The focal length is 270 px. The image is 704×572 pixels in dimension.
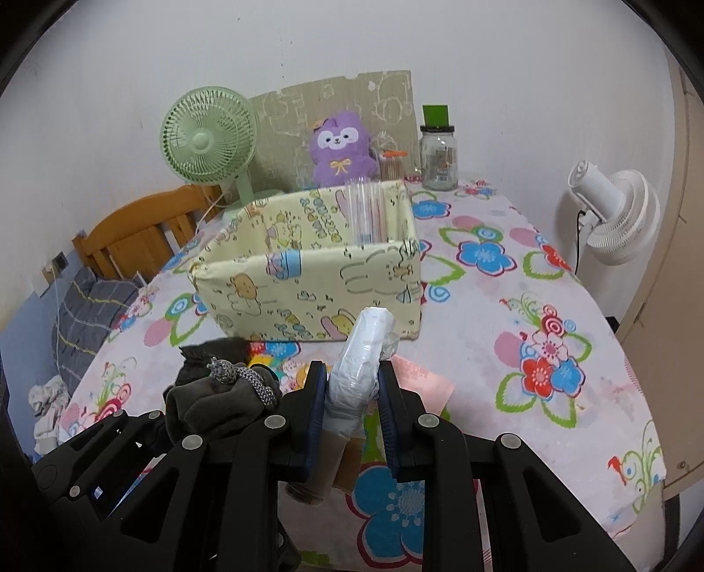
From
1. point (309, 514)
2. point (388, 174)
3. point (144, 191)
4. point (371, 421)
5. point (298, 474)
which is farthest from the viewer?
point (144, 191)

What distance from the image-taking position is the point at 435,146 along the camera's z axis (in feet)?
1.491

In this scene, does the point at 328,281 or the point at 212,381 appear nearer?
the point at 212,381

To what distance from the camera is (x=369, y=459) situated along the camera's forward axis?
0.535ft

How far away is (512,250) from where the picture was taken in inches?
12.51

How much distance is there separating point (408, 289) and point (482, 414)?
0.364ft

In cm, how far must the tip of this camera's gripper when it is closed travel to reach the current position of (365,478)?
8.5

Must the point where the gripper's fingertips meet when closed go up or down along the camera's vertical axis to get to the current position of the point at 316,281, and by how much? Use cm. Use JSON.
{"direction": "up", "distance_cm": 5.1}

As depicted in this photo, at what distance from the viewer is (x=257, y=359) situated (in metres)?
0.247

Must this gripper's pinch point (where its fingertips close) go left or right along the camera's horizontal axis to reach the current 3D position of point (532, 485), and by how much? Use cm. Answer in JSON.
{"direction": "right", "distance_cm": 4.8}

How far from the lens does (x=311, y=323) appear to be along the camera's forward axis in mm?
230

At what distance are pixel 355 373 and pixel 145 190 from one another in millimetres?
978

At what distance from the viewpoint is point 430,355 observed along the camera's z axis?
0.726 feet

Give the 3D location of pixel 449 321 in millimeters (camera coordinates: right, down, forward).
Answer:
(95, 19, 246)

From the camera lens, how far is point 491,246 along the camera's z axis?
0.331 m

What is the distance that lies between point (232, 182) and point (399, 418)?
78.7 centimetres

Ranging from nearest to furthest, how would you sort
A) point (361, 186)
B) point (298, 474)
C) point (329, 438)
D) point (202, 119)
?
1. point (298, 474)
2. point (329, 438)
3. point (361, 186)
4. point (202, 119)

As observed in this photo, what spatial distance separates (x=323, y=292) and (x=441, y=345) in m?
0.112

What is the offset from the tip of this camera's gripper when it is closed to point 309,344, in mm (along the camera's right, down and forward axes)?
(-40, 4, 124)

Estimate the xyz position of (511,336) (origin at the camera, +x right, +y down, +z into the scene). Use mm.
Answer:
(148, 32, 216)

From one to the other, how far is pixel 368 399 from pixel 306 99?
0.683m

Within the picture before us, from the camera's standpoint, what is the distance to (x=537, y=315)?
228mm

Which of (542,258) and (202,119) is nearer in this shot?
(542,258)

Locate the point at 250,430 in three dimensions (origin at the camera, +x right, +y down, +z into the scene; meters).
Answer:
(-0.030, 0.039, 0.072)

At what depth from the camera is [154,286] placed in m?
0.416

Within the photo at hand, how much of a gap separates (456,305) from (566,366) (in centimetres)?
12.8

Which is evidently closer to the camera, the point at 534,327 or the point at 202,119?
the point at 534,327
